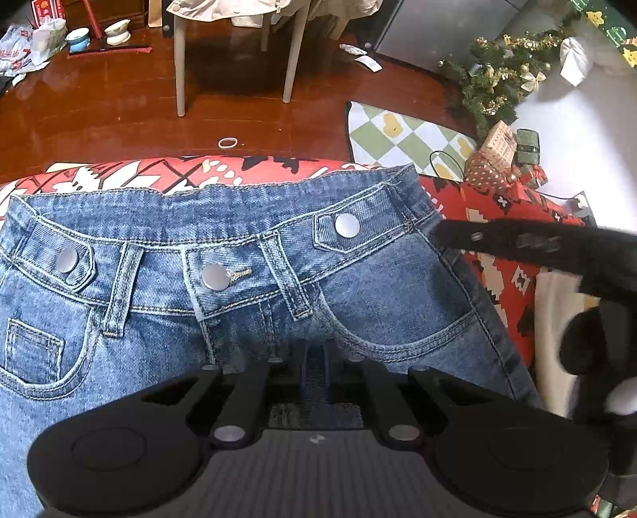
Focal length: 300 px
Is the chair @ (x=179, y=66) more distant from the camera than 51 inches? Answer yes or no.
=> No.
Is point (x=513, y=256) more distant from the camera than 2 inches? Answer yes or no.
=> Yes.
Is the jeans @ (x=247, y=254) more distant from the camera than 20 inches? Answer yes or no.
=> No.
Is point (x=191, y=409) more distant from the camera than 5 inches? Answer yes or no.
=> No.
